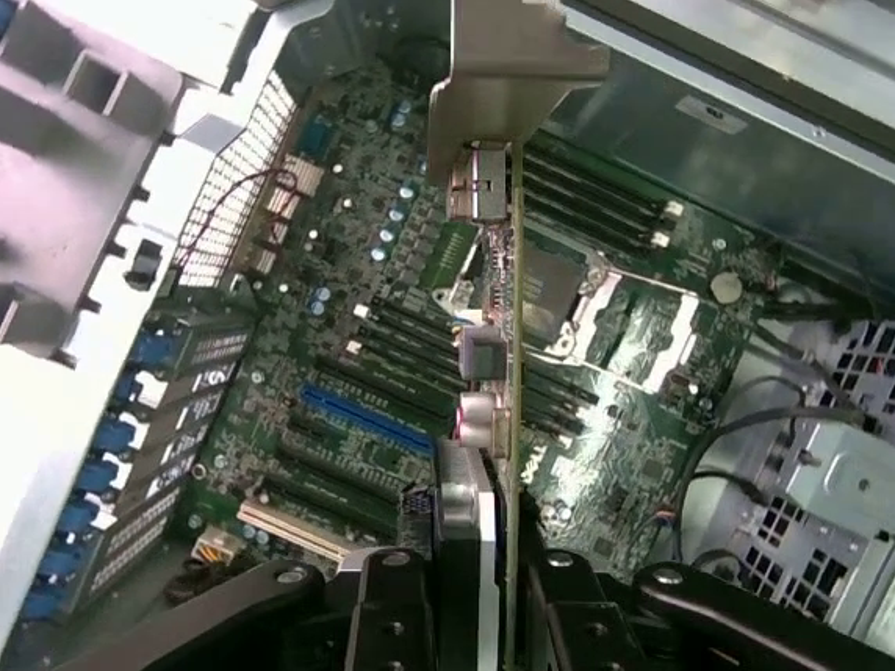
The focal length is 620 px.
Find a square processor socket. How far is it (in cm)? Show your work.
Pixel: (554, 279)
Opposite edges: (530, 334), (557, 255)
Size in the image = sqrt((557 - 530)^2 + (334 - 255)^2) = 83 px
Actual size: about 5.1 cm
Distance from the camera = focal length * actual size / size in the image = 620 * 5.1 / 83 = 38.1 cm
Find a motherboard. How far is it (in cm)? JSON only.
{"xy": [645, 290], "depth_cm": 38.1}
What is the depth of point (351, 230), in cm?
38.0
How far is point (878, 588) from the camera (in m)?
0.311
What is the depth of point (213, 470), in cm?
38.5
